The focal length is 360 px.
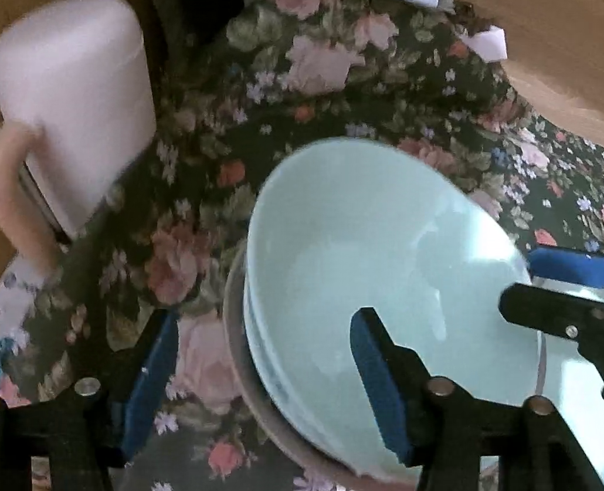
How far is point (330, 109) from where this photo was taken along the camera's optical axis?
302 millimetres

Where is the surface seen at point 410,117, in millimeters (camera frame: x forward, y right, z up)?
(323, 107, 122)

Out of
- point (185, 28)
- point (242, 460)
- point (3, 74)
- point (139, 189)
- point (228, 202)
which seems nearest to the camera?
point (3, 74)

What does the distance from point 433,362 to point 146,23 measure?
0.320 meters

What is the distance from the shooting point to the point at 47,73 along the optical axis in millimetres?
103

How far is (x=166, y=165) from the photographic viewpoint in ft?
0.623

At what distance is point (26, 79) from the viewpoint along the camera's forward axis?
10.1cm

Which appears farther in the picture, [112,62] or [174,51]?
[174,51]

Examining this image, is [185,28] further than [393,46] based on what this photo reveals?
Yes

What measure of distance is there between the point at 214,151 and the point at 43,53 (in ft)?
0.542

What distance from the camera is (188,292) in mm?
197

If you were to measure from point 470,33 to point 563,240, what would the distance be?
0.214m

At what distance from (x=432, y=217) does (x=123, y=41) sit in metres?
0.169

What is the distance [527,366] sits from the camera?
134mm

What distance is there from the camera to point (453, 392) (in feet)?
0.242

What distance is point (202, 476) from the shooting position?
141mm

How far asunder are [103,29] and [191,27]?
0.691 feet

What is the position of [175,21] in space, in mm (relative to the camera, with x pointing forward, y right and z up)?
(270, -113, 206)

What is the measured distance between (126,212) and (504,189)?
30.2cm

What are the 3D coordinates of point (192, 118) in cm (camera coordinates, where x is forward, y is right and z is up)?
(24.1, -7.8, 9.2)

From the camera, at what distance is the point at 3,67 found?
0.313 feet

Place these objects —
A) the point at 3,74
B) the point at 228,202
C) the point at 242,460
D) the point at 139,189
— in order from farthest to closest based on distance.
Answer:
the point at 228,202 > the point at 139,189 > the point at 242,460 > the point at 3,74

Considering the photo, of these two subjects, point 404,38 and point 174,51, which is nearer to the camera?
point 404,38
